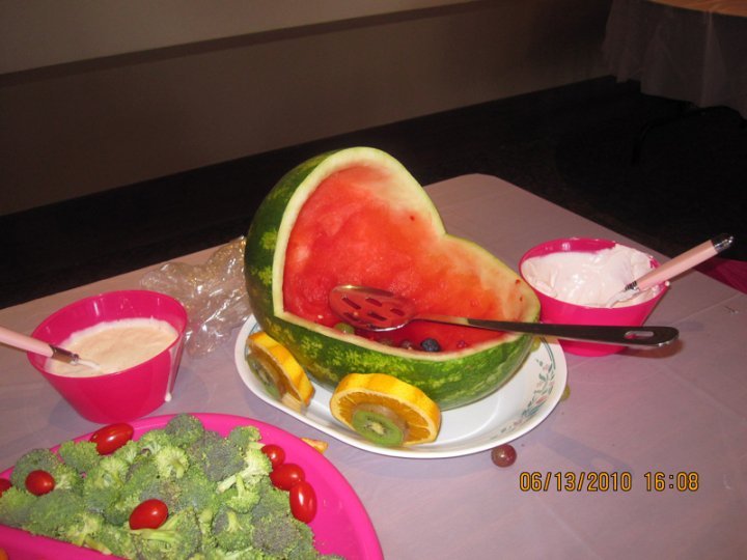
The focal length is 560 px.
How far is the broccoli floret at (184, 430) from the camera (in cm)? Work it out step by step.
Edge pixels: (170, 440), (198, 419)
Real size: about 3.8 cm
Size in the image = sqrt((198 - 170)^2 + (440 - 419)^2) = 35 px
Depth = focal length * real size / size in the image = 560 * 3.8 / 35 = 60.8 cm
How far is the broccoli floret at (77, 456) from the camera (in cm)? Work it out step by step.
Edge pixels: (64, 442), (91, 469)
Real size: about 4.0 cm
Size in the image = sqrt((91 - 64)^2 + (469 - 442)^2) = 38 px
Depth = focal length * real size / size in the image = 560 * 4.0 / 38 = 58.9 cm
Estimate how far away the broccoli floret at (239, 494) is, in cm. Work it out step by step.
Edge pixels: (229, 488), (253, 507)
Real size: about 3.1 cm
Size in the image = sqrt((253 - 229)^2 + (507 - 488)^2) = 31 px
Depth = focal length * real size / size in the image = 560 * 3.1 / 31 = 56.0 cm
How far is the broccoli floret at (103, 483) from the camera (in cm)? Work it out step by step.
Edge pixels: (125, 461), (87, 503)
Real size: about 5.6 cm
Size in the image = sqrt((125 - 87)^2 + (503 - 461)^2) = 57 px
Depth = focal length * real size / size in the image = 560 * 5.6 / 57 = 55.0 cm
